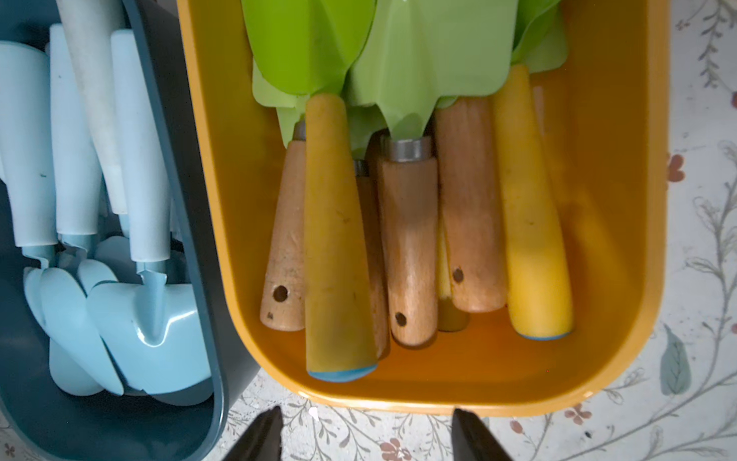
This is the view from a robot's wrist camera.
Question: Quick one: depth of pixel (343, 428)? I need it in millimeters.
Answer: 221

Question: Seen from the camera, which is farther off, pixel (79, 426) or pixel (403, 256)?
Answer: pixel (79, 426)

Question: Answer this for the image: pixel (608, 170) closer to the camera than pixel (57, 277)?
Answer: yes

